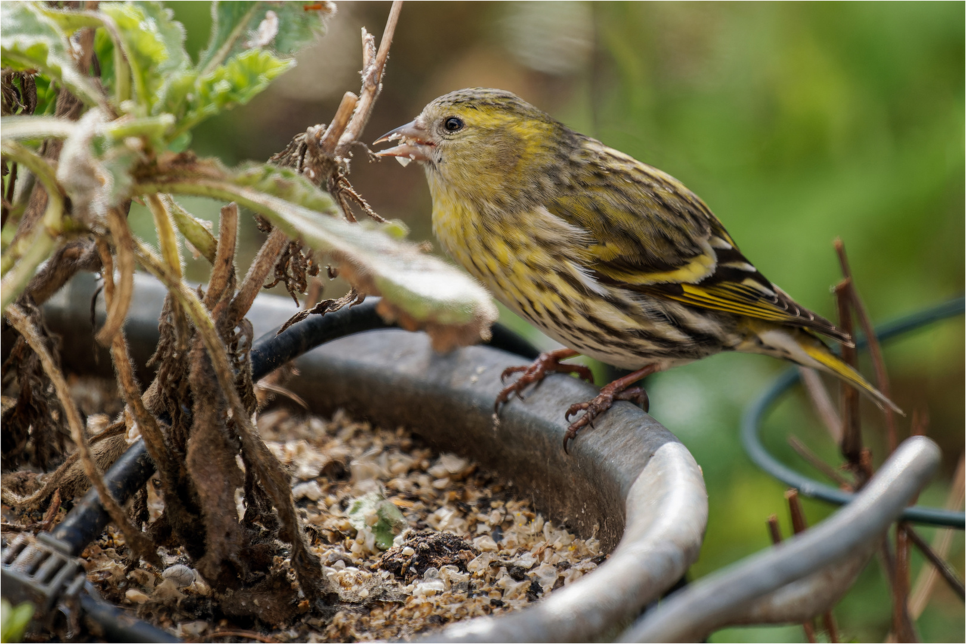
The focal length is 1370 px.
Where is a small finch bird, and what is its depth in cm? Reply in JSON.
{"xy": [596, 250], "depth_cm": 27.5}
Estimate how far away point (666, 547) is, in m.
0.165
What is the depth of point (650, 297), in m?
0.279
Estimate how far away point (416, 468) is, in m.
0.244
